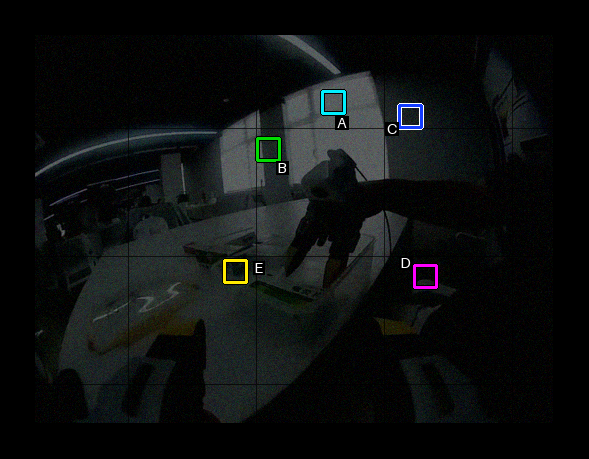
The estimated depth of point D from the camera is 1.44 metres.
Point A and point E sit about 2.86 metres from each other.
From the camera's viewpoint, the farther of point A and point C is point A.
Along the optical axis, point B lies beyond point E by 2.87 metres.
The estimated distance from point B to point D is 3.22 metres.
